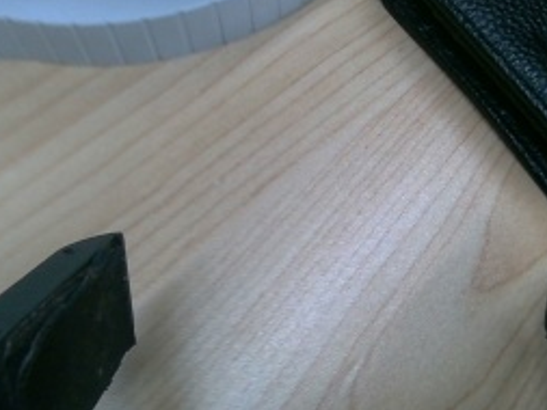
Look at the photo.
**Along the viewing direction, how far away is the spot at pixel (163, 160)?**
~12.8 centimeters

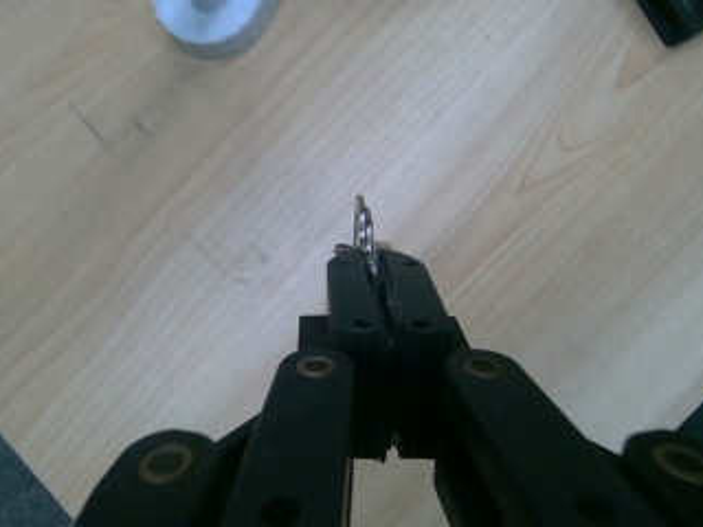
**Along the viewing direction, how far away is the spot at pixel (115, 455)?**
~23.7 centimeters

